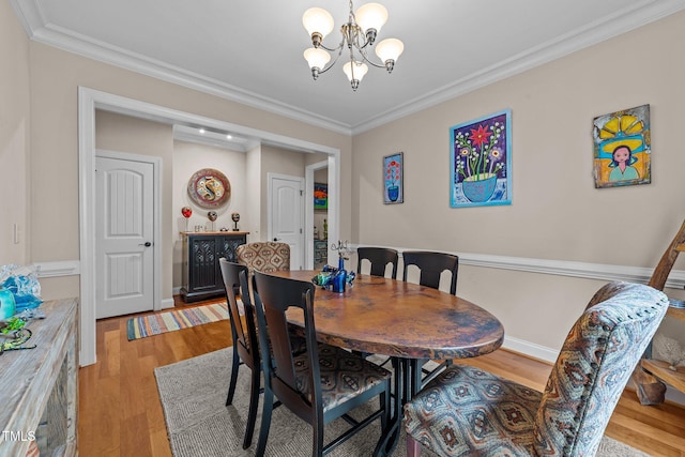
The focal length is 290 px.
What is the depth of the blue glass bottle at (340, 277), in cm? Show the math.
Edges: (341, 256), (338, 293)
Real span ≈ 22.7 cm
Span in the image = √((341 − 338)² + (293 − 256)²) = 37 px
Distance = focal length × real span / span in the image = 290 × 22.7 / 37 = 177.9 cm
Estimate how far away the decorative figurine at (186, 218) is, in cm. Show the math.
Edges: (183, 206), (188, 231)
Real span ≈ 38.8 cm
Span in the image = √((188 − 183)² + (231 − 206)²) = 25 px
Distance = focal length × real span / span in the image = 290 × 38.8 / 25 = 450.1 cm
